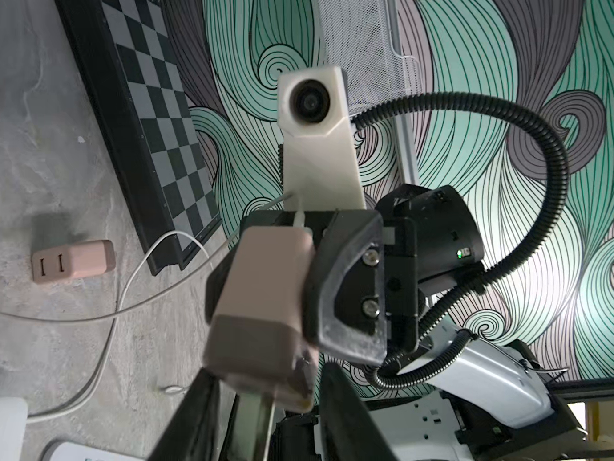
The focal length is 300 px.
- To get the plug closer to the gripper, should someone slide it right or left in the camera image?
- Right.
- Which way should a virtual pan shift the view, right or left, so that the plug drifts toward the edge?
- Right.
